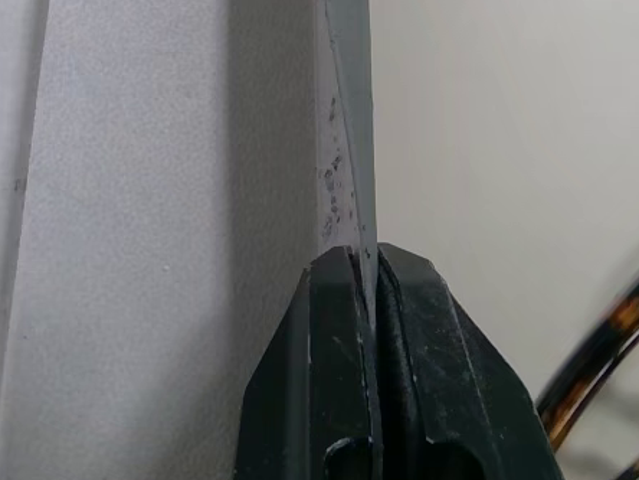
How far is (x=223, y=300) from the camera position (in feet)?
0.363

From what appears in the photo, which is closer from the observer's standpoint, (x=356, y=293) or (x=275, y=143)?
(x=356, y=293)

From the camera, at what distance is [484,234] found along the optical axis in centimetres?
12.2

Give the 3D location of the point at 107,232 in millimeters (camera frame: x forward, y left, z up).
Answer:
(114, 43, 1)

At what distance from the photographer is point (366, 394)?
0.213 feet

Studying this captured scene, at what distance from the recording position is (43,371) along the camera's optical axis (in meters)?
0.104

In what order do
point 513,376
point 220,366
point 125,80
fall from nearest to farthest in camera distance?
point 513,376
point 220,366
point 125,80

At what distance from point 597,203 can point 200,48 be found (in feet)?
0.320

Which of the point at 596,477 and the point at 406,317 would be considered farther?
the point at 596,477

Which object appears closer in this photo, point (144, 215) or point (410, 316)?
point (410, 316)

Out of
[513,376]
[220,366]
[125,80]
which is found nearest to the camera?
[513,376]

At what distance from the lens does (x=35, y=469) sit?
10.0 cm

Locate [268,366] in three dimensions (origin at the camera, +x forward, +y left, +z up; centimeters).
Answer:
(6.9, 0.6, -1.5)

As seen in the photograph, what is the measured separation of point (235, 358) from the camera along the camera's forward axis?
0.106 m

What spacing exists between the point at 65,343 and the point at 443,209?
80 mm

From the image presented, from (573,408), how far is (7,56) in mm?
149

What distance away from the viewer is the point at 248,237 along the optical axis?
11.6cm

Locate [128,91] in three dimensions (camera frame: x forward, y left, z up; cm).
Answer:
(12.6, 4.3, 3.4)

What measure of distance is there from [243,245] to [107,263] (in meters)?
0.027

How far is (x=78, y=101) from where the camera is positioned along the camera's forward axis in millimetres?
124

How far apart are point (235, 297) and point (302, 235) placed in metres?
0.019

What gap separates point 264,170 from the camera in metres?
0.121
